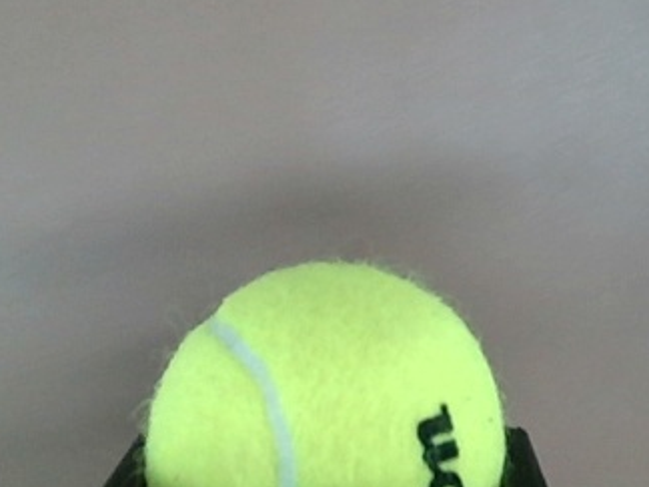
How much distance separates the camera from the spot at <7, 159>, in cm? 37.1 cm
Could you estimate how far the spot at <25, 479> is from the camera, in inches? 15.3 in
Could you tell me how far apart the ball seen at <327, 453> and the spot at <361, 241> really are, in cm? 22.8 cm
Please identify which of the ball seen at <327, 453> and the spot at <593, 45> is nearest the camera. the ball seen at <327, 453>
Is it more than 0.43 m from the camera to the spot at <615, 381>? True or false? false
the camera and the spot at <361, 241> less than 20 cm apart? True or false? false
